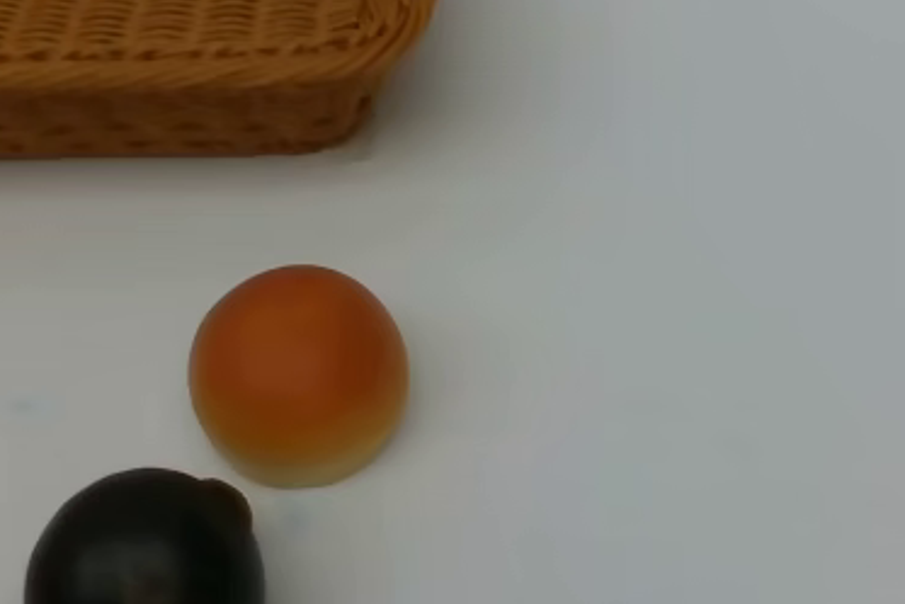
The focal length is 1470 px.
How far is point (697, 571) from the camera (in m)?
0.426
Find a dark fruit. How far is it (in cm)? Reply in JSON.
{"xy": [144, 595], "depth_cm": 37.0}
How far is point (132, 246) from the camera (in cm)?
52.1
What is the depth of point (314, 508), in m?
0.446
